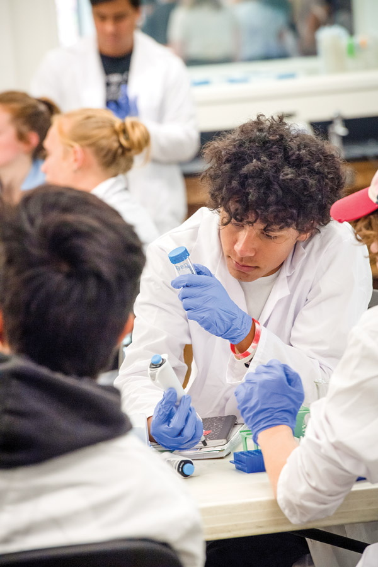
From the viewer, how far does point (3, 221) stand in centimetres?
143

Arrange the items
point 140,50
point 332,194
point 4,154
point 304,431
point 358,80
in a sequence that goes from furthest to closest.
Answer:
point 358,80, point 140,50, point 4,154, point 332,194, point 304,431

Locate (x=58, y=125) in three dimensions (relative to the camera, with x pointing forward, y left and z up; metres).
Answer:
(4.57, 0.48, 0.58)

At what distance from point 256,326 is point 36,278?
1462 millimetres

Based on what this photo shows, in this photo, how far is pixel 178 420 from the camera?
233 centimetres

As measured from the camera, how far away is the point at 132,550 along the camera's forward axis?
126 centimetres

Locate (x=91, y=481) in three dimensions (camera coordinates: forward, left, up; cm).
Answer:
(136, 11, -22)

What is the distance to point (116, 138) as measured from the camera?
4.50 metres

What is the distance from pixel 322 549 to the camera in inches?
92.1

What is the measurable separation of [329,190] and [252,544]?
924 millimetres

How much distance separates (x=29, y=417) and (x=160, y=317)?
178 cm

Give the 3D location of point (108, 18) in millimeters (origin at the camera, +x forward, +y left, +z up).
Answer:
(6238, 404, 1331)

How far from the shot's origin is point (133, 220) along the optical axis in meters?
4.46

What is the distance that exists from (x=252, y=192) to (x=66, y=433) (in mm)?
1560

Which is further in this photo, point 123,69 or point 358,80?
point 358,80

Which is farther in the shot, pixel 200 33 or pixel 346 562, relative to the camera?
pixel 200 33

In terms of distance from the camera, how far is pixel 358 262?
10.2 feet

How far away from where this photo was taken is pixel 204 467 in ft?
7.34

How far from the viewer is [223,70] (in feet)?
29.6

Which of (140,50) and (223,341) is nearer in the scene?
(223,341)

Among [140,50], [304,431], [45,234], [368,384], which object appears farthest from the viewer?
[140,50]

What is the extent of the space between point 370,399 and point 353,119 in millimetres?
7065

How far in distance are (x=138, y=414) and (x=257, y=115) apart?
39.7 inches
